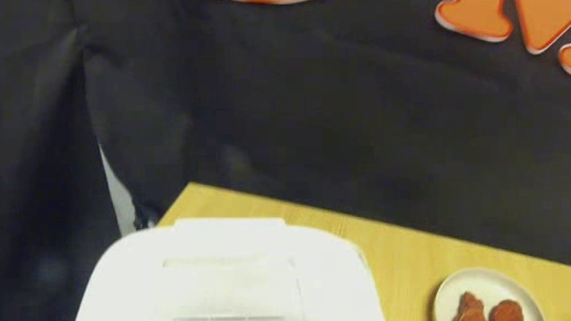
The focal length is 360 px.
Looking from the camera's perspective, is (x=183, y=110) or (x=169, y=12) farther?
(x=183, y=110)

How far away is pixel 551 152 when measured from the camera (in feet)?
1.67

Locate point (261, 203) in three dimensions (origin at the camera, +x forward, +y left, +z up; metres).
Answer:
(0.666, 0.045, -0.091)

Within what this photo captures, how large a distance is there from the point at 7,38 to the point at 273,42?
516mm

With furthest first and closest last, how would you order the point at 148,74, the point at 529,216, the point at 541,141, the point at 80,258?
the point at 80,258, the point at 148,74, the point at 529,216, the point at 541,141

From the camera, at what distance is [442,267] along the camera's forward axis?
1.723 ft

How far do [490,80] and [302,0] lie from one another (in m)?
0.33

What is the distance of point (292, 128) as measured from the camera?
68.1 cm

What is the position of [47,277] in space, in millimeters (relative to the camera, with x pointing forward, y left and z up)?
(711, 615, -306)

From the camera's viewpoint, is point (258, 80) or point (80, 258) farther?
point (80, 258)

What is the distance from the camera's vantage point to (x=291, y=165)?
0.73 metres

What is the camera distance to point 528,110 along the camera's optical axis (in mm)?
492

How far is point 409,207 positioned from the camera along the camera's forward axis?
0.68 m

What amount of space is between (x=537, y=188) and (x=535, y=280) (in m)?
0.20

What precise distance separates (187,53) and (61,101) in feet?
1.01

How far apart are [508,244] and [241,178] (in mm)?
619

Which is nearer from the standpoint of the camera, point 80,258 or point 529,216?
point 529,216

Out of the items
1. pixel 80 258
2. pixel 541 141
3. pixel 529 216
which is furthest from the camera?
pixel 80 258

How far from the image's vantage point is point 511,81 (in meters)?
0.48

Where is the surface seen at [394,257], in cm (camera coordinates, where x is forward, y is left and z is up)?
(54.4, -18.2, -17.4)

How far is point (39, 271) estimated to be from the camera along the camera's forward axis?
26.84 inches

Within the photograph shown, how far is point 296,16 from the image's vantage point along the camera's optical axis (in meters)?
0.55

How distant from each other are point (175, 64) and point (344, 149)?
400mm
